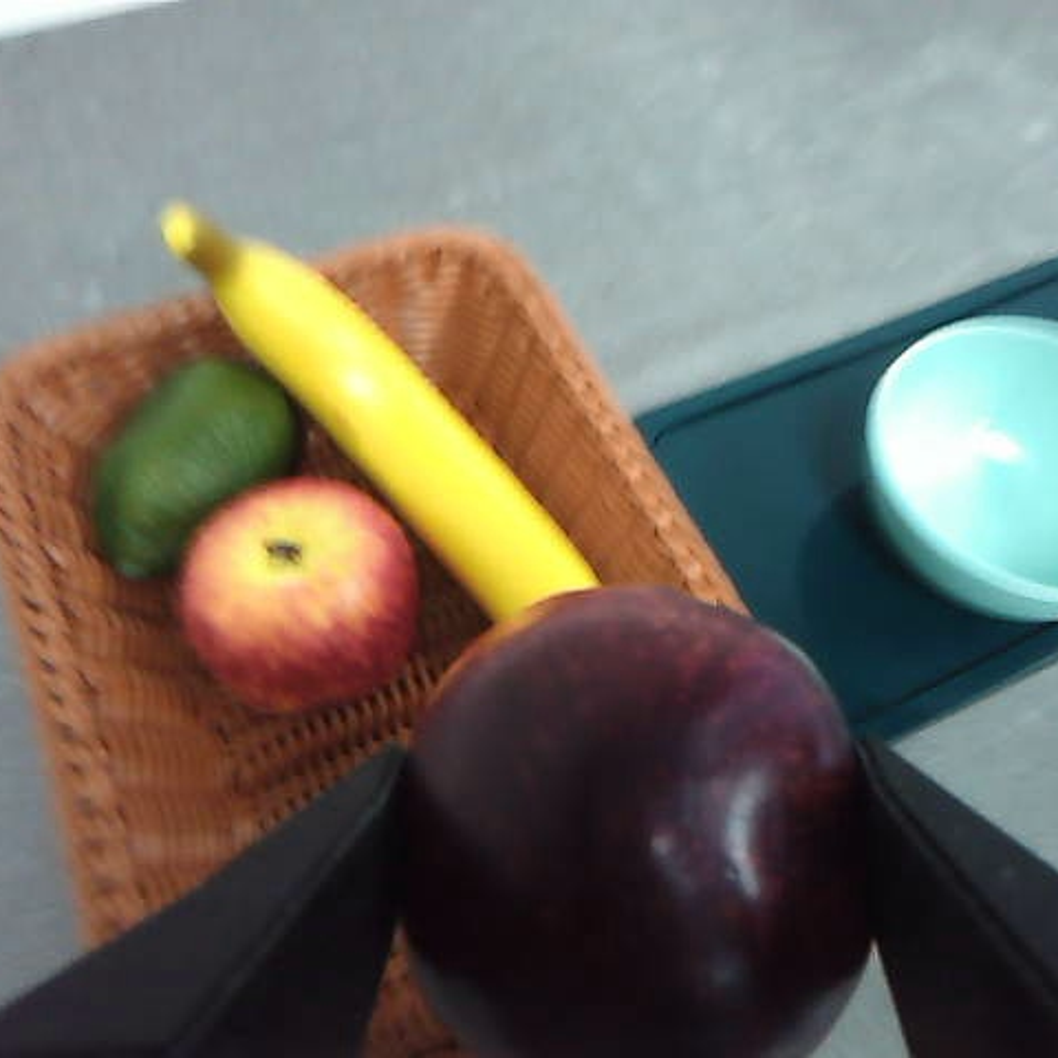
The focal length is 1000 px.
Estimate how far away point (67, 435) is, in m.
0.343
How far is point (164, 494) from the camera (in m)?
0.322
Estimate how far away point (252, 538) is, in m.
0.295
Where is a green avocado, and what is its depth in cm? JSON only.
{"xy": [192, 450], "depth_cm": 32.6}
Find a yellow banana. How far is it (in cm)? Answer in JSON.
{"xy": [380, 413], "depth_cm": 33.6}
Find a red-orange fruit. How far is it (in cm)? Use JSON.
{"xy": [296, 591], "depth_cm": 28.9}
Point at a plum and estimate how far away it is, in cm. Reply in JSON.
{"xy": [638, 825], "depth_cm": 9.2}
